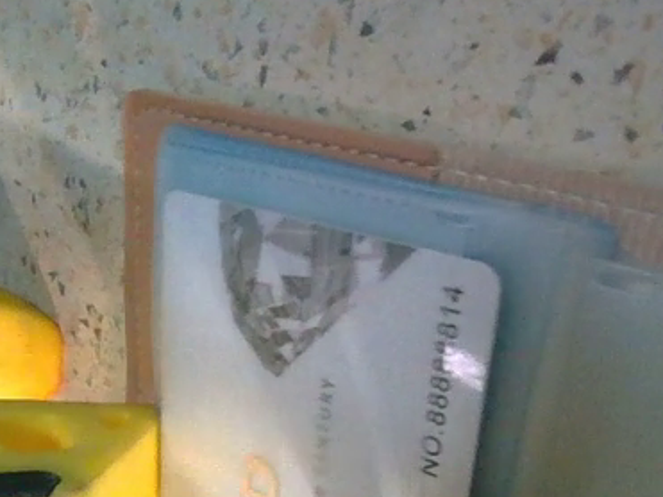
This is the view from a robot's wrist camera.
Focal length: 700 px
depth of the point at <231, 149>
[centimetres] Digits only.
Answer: 10.1
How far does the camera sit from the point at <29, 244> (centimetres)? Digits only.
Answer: 15.2
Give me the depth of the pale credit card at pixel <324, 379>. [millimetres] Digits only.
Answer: 93
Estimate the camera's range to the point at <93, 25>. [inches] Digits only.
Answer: 5.2
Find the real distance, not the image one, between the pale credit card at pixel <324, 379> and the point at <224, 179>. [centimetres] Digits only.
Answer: 3.1
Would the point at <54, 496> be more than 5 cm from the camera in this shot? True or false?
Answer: True
